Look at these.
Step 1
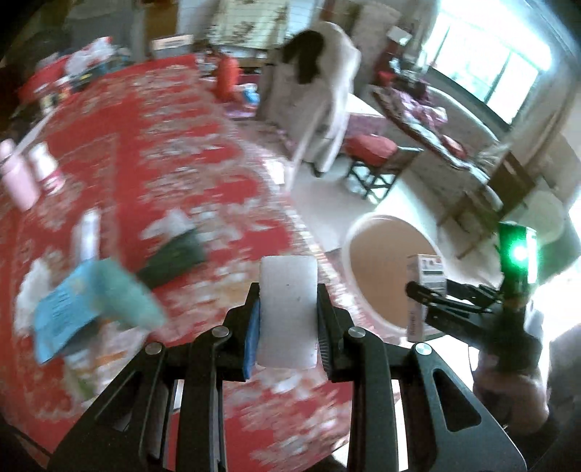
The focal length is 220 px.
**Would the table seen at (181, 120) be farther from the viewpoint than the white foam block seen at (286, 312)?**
yes

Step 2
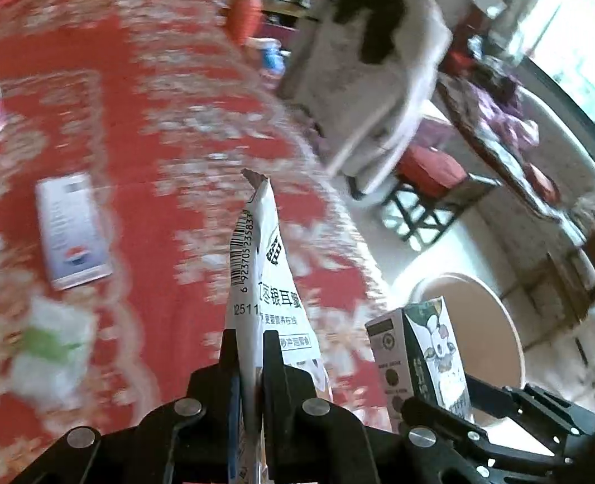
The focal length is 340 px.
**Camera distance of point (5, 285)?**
0.21 metres

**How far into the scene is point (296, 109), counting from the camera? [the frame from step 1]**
0.80 metres

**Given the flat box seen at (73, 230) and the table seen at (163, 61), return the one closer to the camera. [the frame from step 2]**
the flat box

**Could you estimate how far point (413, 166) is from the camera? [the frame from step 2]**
1.49 metres

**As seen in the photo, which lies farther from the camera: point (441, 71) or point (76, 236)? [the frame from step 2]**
point (441, 71)

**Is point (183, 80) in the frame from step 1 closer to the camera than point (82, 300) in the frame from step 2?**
no

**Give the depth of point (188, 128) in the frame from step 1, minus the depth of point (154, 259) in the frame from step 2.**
0.14 metres

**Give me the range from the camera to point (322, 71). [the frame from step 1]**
0.56 metres

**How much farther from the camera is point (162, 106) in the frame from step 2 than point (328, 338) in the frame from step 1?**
0.34 metres

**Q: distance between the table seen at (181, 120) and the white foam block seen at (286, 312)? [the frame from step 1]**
0.52 metres

